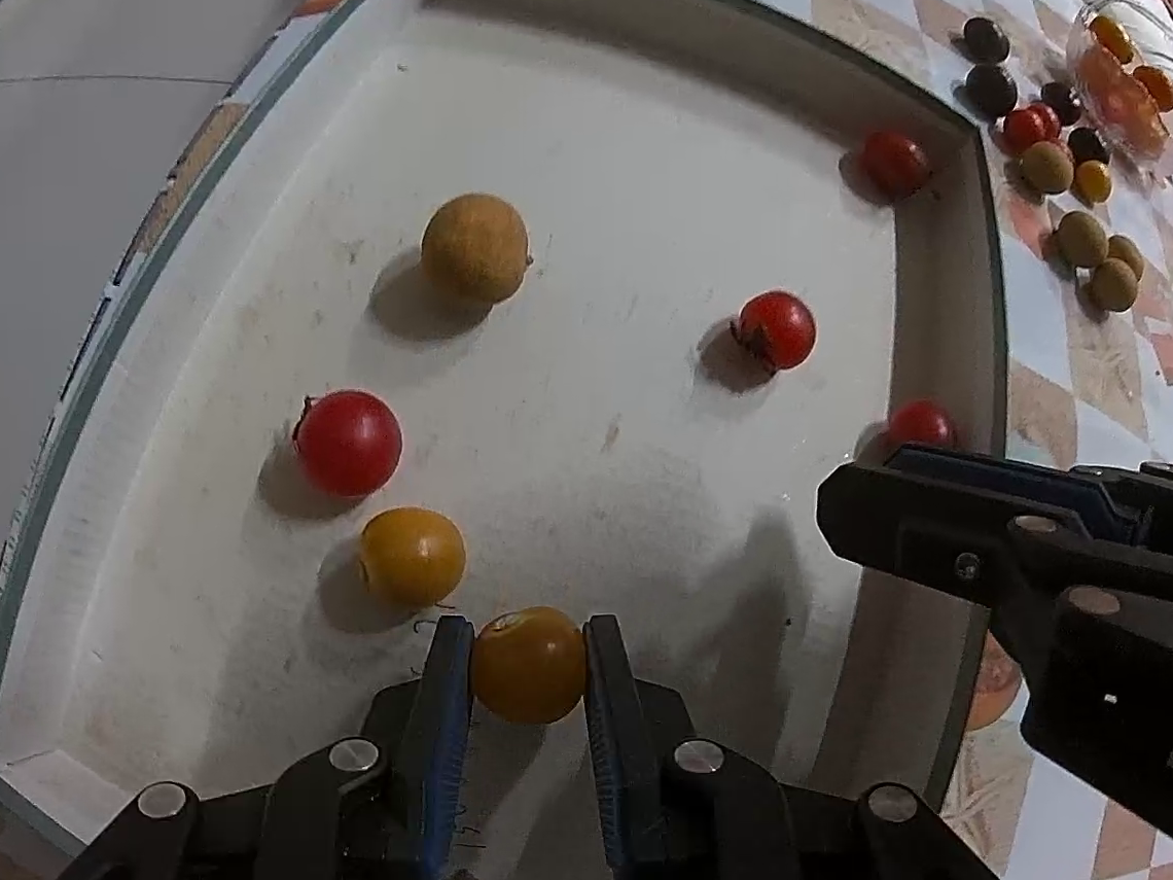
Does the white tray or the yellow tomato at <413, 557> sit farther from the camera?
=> the white tray
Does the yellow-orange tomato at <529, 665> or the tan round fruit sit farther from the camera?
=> the tan round fruit
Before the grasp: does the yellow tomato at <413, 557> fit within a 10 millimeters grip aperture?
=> no
